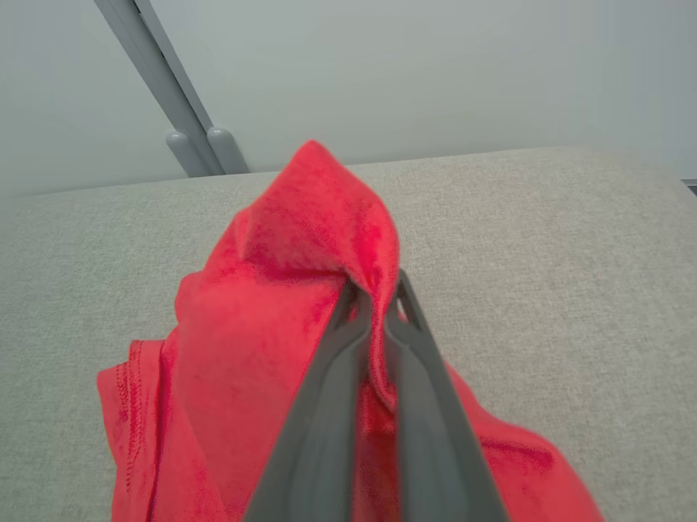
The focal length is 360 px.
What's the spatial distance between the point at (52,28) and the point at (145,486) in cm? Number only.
57.5
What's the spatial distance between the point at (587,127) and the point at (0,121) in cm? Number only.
95.5
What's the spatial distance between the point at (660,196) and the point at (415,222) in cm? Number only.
21.3
